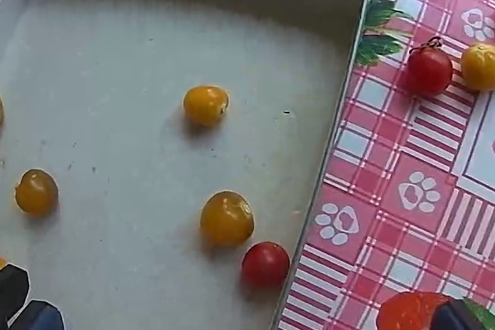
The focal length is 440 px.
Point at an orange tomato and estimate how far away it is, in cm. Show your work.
Pixel: (226, 218)
Edge pixels: (226, 190), (226, 248)
Apparent size = 248 - 190 = 58 px
True size ≈ 2.6 cm
Distance from the camera = focal length · true size / apparent size = 440 · 2.6 / 58 = 19.7 cm
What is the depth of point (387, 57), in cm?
20.2
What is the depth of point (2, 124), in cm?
23.6
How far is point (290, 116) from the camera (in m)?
0.205
